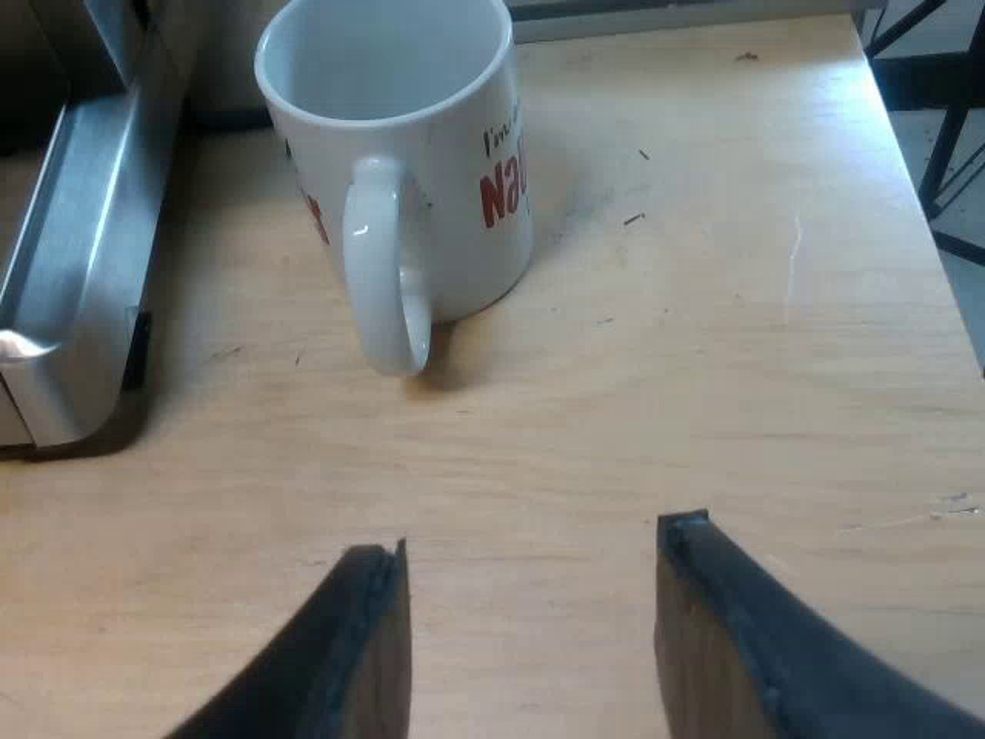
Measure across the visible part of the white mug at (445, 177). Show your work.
True size ≈ 7.5 cm
Opposite edges: (304, 192), (526, 169)
Apparent size = sqrt((526 - 304)^2 + (192 - 169)^2) = 223 px
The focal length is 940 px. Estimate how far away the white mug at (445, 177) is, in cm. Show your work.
Depth = focal length * true size / apparent size = 940 * 7.5 / 223 = 31.6 cm
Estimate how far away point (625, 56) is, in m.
0.426
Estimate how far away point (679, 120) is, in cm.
40.0
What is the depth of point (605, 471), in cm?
30.8
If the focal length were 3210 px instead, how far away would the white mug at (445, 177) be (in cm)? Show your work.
Depth = focal length * true size / apparent size = 3210 * 7.5 / 223 = 108.0 cm
